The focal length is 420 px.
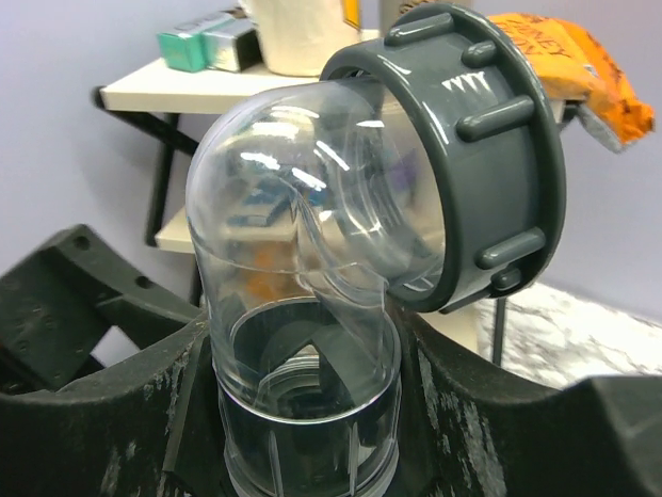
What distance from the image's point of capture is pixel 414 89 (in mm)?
79

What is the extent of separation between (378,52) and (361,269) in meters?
0.044

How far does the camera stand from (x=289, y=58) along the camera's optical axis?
0.435 metres

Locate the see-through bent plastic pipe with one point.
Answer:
[295,261]

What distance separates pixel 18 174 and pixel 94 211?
0.111m

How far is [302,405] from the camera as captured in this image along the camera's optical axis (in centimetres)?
9.2

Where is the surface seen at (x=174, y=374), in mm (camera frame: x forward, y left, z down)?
(85, 32, 26)

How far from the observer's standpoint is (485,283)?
0.093 metres

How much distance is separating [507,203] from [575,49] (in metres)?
0.389

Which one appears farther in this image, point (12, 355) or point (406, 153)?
point (12, 355)

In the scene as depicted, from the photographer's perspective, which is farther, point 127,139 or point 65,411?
point 127,139

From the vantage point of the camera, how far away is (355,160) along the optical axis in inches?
3.34

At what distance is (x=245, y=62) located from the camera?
1.566ft

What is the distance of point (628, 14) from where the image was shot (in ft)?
1.667

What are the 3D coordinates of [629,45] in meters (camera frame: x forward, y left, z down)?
(0.523, -0.375, -0.255)

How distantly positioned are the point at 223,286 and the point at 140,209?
2.128ft

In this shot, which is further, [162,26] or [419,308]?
[162,26]

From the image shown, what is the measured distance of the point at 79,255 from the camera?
186mm
